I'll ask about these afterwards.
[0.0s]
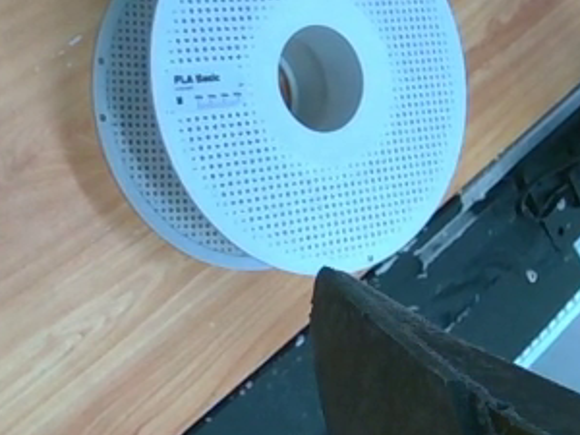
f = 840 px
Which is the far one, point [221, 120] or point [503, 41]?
point [503, 41]

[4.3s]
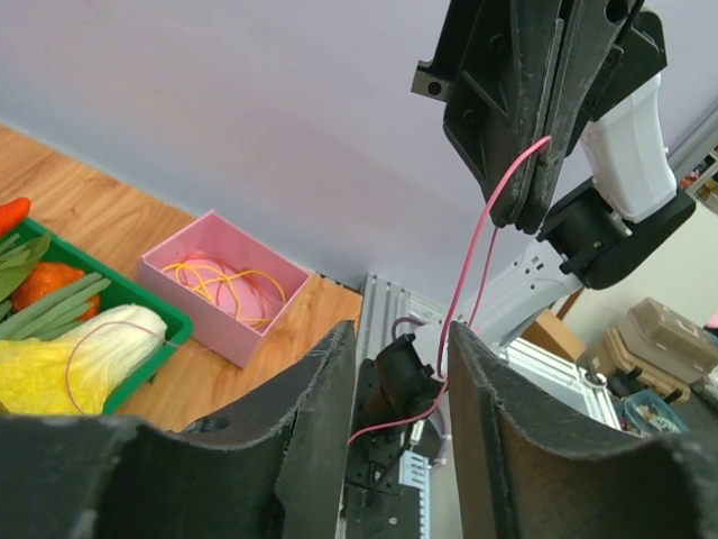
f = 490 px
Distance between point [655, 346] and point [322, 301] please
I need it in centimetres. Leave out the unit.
187.8

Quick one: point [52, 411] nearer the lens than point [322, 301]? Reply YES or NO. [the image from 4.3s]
YES.

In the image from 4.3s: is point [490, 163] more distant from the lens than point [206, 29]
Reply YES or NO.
NO.

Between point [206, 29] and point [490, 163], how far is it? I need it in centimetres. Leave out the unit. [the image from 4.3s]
65.2

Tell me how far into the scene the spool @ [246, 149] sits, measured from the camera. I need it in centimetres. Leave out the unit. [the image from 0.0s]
40.8

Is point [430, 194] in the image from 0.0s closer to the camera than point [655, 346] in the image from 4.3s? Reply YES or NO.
YES.

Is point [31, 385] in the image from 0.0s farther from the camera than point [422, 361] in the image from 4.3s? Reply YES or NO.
NO.

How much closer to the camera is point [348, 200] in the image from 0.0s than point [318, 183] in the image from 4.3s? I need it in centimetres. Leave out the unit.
36.5

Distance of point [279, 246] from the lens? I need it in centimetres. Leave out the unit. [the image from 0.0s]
41.8

